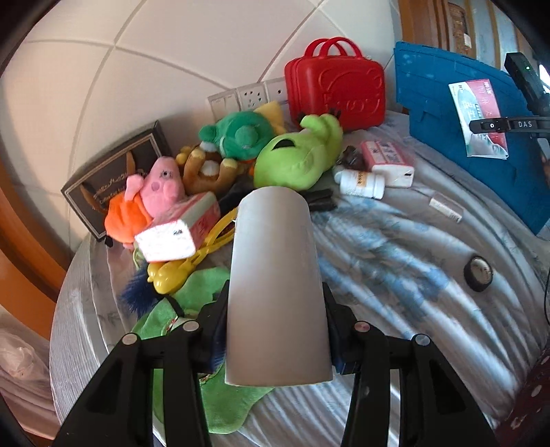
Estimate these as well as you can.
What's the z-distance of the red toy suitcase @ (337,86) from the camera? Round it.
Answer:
42 centimetres
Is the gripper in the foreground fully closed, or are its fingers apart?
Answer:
The fingers of the foreground gripper are apart, with a white object between them.
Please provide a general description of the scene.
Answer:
A varied collection of items, including colourful plush-like objects, cartons and small containers, is spread over a pale, striped surface. Most of the items are piled towards the left and back, while the right side of the surface is more sparsely covered. A large blue container stands at the right.
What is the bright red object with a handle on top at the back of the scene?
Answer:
It appears to be a red bag or carrying case.
